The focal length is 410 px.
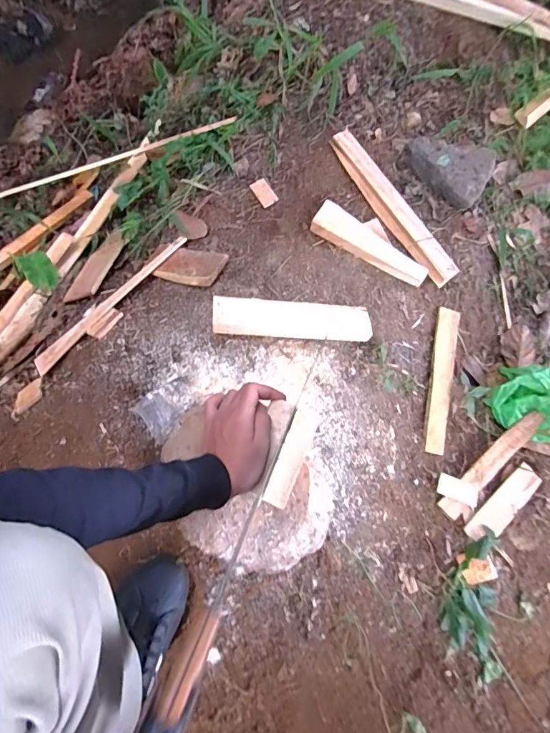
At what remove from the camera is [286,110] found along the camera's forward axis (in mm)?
929

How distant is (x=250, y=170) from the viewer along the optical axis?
93.6 centimetres

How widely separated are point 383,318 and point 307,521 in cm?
44.0

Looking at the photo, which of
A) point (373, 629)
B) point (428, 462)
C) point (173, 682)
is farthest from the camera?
point (428, 462)

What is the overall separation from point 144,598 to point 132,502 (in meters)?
0.295

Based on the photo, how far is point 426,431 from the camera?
0.804m

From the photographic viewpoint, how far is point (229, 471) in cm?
45.4

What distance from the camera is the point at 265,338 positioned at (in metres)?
0.738

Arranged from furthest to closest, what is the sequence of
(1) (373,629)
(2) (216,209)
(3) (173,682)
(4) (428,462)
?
(2) (216,209) > (4) (428,462) > (1) (373,629) > (3) (173,682)

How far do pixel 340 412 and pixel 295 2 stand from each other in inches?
40.54

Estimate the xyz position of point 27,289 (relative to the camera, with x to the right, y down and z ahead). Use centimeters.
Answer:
(-61.0, -19.0, 97.1)

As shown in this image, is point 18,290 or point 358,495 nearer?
point 358,495

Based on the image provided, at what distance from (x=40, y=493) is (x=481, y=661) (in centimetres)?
74.9

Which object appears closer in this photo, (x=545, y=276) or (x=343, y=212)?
(x=343, y=212)

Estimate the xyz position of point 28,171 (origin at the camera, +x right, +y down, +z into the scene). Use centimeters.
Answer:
(-86.4, -68.7, 136.6)

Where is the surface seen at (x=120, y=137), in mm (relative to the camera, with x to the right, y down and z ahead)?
(-513, -760, 1301)

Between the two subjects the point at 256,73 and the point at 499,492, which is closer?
the point at 499,492

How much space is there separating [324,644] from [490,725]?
1.026ft

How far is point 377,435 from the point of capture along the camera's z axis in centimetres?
74.7

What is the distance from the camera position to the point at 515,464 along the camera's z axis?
0.863 meters

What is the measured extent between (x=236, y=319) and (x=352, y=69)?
67.7 cm

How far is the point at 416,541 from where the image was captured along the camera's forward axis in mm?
736

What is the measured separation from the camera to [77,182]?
1.263 metres
